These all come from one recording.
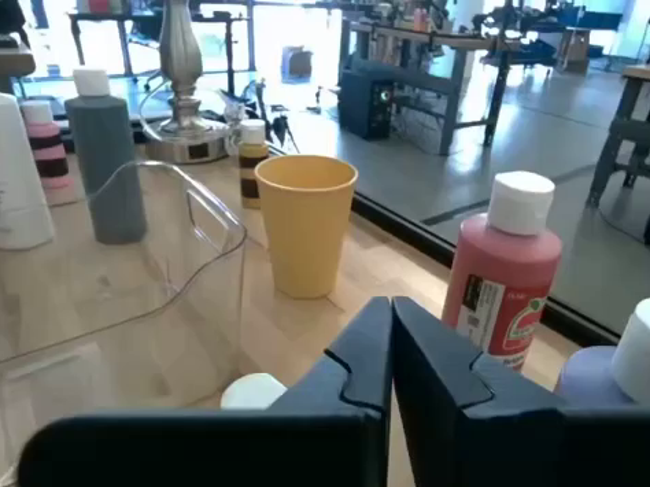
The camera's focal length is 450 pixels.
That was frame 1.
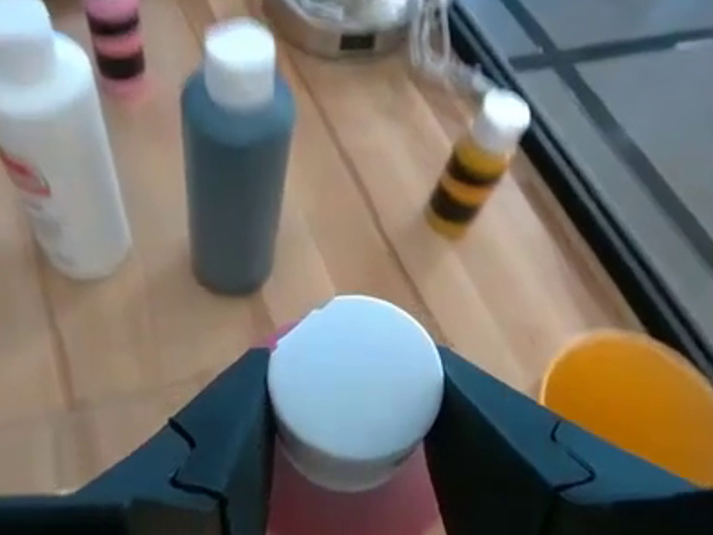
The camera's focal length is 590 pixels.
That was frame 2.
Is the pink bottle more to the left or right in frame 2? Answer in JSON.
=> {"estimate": "left"}
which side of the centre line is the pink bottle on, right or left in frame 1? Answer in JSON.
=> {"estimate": "right"}
